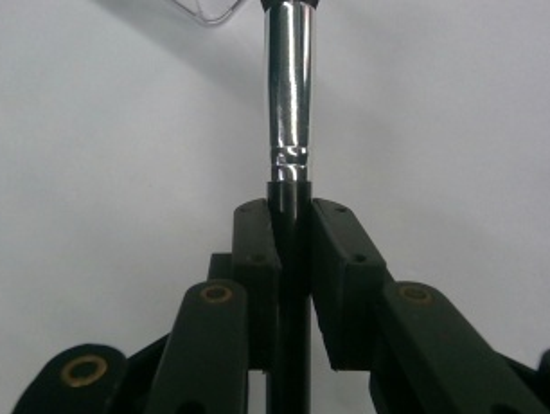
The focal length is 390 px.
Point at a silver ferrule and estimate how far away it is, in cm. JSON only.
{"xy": [283, 87], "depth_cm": 9.8}
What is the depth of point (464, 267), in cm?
13.8
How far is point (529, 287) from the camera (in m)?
0.134
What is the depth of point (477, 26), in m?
0.158
